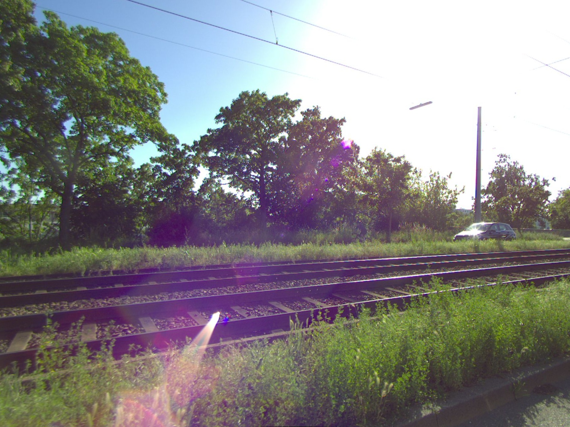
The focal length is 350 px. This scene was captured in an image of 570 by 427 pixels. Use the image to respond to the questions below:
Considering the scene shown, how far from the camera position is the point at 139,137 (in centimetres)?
2254

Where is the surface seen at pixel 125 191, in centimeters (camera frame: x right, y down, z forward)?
(-1164, -157, 2607)

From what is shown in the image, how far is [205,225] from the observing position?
78.8 feet

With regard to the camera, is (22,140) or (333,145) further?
(333,145)

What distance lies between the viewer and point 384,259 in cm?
1169

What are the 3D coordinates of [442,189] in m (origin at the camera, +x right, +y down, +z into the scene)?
(17.25, -2.53, 37.84)

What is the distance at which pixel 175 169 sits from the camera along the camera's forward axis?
27858 millimetres

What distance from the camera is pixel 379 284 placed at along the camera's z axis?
7.30 metres

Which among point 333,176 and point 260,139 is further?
point 333,176

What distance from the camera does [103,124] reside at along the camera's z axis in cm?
2294

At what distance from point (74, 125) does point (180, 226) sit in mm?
7453

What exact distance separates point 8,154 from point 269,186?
672 inches

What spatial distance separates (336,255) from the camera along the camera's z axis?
1175 cm

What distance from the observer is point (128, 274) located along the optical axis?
312 inches

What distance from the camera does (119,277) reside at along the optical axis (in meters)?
7.84

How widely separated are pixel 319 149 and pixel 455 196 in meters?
17.8

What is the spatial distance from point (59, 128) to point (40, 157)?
6.79ft

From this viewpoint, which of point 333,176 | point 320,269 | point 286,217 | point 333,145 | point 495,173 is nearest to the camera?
point 320,269

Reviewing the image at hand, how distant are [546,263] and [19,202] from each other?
105 feet

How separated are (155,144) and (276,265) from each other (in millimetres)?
14372

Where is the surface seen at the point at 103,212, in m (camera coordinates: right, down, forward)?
(-10.74, -0.07, 21.10)

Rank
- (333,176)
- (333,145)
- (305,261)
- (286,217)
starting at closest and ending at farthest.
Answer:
(305,261)
(333,145)
(333,176)
(286,217)
